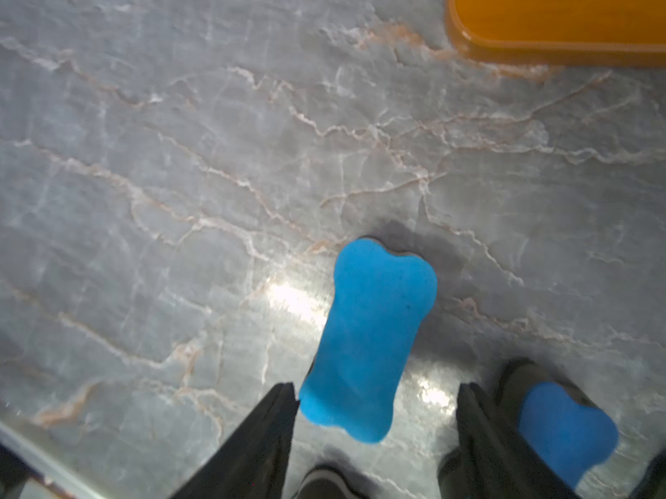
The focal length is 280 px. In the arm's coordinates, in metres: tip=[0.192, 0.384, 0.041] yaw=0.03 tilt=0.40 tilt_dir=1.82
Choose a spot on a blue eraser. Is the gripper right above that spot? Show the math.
Blue eraser: pixel (374, 337)
Where the gripper would land: (376, 390)
Offset right in the picture ≈ -0.001 m
Offset up in the picture ≈ 0.018 m
Picture right, in the arm's axes = (cos(yaw), sin(yaw)) = (cos(0.03), sin(0.03)) = (1.000, 0.030)
Picture up, in the arm's axes = (-sin(yaw), cos(yaw)) = (-0.030, 1.000)
Move = offset right · picture right + offset up · picture up = -0.001 · (1.000, 0.030) + 0.018 · (-0.030, 1.000) = (-0.002, 0.018) m
Goal = tip + move = (0.192, 0.384) + (-0.002, 0.018) = (0.190, 0.402) m
Distance to move = √((-0.002)² + 0.018²) = 0.018 m
Lined up (within 0.02 m)? 0.018 < 0.02, so yes
